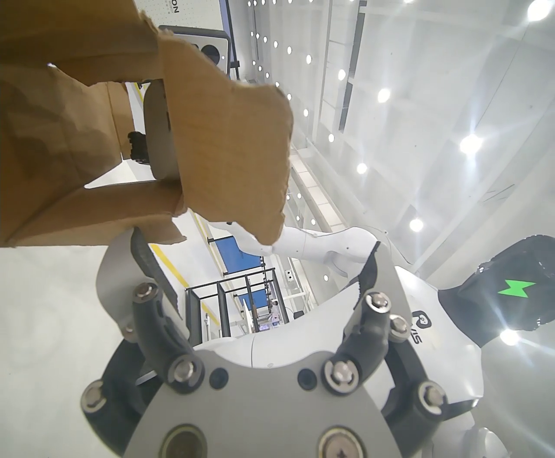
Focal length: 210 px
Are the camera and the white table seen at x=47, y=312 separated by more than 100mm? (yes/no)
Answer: Yes.
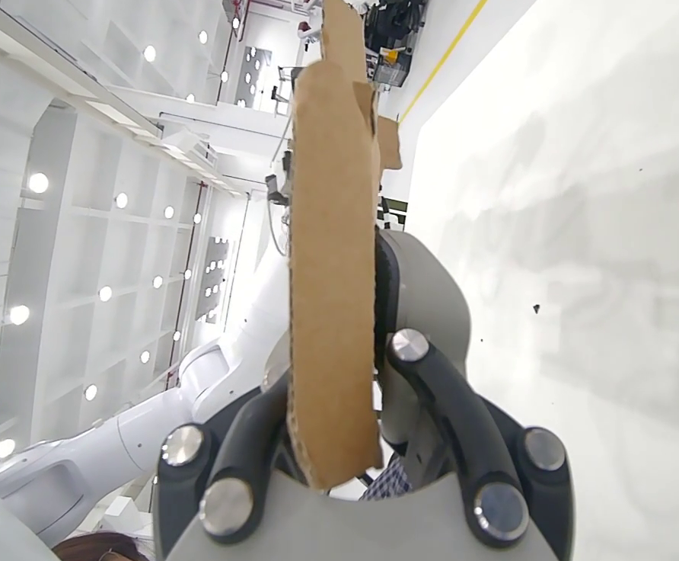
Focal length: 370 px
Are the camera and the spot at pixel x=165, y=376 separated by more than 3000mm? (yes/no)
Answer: Yes.
